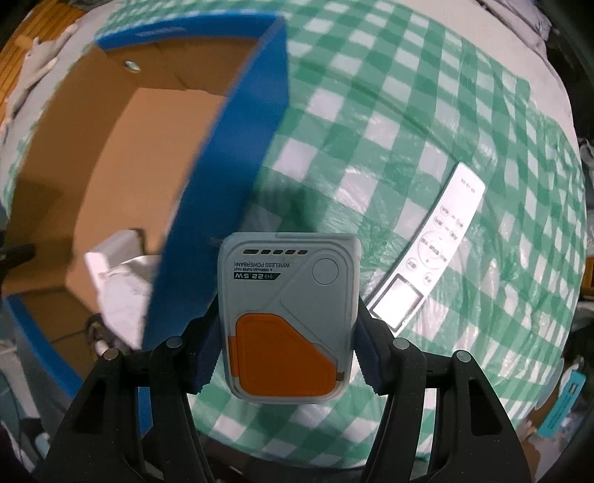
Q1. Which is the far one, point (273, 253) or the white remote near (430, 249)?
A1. Looking at point (273, 253) and the white remote near (430, 249), the one further back is the white remote near (430, 249).

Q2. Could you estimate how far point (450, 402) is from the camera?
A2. Measured from the camera, point (450, 402) is 4.9 cm away.

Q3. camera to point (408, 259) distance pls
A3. The camera is separated from point (408, 259) by 18.5 cm.

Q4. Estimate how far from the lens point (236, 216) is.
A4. Seen from the camera, point (236, 216) lies at a depth of 19.1 cm.

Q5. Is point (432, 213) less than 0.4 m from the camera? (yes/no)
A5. Yes

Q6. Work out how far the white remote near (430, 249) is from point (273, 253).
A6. Going straight from the white remote near (430, 249) to point (273, 253) covers 16.4 cm.

